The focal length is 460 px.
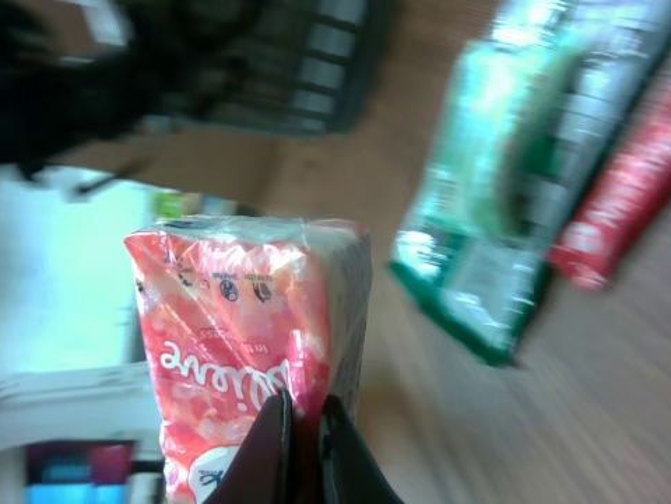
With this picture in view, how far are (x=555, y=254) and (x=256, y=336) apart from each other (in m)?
0.21

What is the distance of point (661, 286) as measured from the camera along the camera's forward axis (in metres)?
0.22

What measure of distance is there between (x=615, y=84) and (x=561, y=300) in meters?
0.12

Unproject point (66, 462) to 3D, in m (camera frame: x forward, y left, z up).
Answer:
(1.429, 0.889, -0.695)

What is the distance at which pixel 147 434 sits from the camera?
0.42 metres

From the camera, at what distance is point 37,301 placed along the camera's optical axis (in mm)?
2529

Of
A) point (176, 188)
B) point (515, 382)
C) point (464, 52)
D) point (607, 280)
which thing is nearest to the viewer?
point (607, 280)

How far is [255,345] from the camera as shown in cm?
10.0

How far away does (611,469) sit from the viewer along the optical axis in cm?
22.5

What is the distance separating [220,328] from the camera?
10.4cm

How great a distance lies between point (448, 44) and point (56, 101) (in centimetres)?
32.4

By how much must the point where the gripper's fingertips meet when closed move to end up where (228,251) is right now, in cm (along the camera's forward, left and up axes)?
(0.6, 1.8, 3.5)

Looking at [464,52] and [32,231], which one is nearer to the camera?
[464,52]

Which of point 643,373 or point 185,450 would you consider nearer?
point 185,450

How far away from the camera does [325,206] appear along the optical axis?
640 millimetres

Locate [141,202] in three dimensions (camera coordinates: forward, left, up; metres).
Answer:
(2.477, 1.091, 0.279)

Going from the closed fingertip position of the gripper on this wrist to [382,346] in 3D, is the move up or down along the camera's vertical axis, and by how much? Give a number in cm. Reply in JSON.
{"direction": "down", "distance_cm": 5.6}

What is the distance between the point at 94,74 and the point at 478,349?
0.32 meters

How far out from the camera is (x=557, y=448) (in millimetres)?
253

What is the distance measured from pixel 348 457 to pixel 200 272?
56 millimetres

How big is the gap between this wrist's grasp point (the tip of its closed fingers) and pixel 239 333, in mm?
23

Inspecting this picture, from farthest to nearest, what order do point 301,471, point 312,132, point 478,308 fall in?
point 312,132, point 478,308, point 301,471

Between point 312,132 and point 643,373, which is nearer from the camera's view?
point 643,373

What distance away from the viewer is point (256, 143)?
91.7 centimetres

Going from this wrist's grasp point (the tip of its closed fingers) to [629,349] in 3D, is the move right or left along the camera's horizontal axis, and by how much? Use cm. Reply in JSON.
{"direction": "right", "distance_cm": 14.8}

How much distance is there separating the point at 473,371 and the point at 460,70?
0.25m

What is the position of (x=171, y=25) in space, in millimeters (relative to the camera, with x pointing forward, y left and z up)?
(299, 112, 154)
